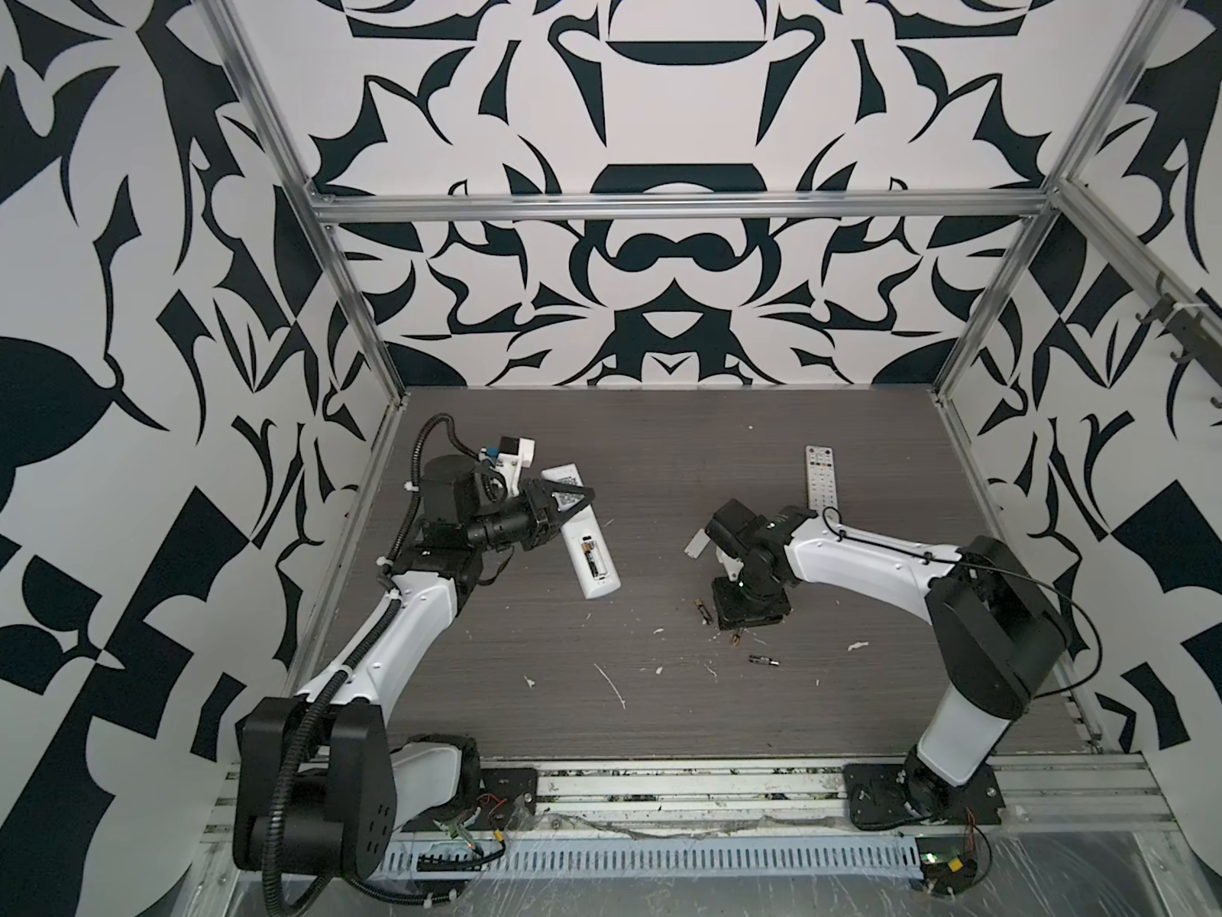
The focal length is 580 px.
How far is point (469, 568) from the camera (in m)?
0.634
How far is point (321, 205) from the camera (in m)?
0.937
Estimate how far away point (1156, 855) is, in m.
0.709
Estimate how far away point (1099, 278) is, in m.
0.865
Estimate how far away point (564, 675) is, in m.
0.857
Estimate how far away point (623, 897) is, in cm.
68.7
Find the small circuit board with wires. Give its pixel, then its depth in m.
(948, 865), 0.709 m
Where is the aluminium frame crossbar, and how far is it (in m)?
(323, 206), 0.939 m
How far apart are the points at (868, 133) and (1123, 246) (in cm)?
38.3
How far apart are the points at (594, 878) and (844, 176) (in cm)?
105.6
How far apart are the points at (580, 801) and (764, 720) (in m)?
0.272
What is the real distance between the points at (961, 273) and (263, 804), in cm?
121.5
